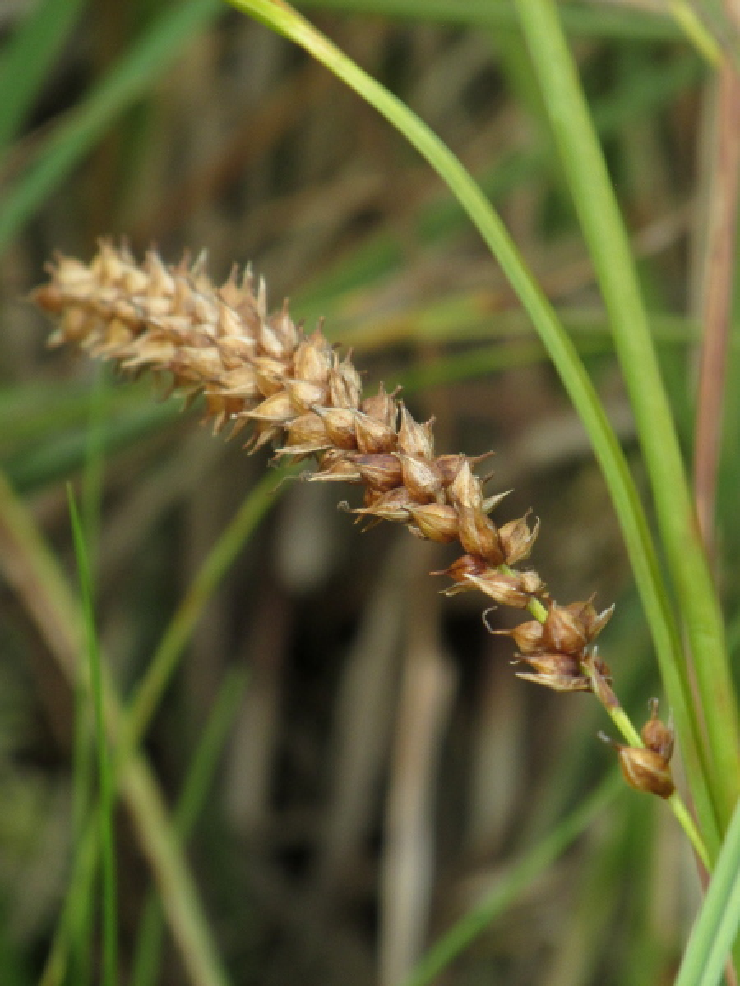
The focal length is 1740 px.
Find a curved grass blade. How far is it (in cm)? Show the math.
Position in the image: (102, 768)
Endpoints: (68, 487), (112, 985)
Span in the image = √((112 − 68)² + (985 − 487)²) = 500 px
True span ≈ 3.2 cm
Distance = focal length × true span / span in the image = 1740 × 3.2 / 500 = 11.1 cm
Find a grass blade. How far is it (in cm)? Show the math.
Position in the image: (512, 884)
Endpoints: (403, 985), (619, 779)
Span in the image = √((619 − 403)² + (985 − 779)²) = 298 px
True span ≈ 2.2 cm
Distance = focal length × true span / span in the image = 1740 × 2.2 / 298 = 12.8 cm
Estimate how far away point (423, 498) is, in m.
0.09
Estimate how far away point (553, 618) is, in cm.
8.5
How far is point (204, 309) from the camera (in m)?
0.10
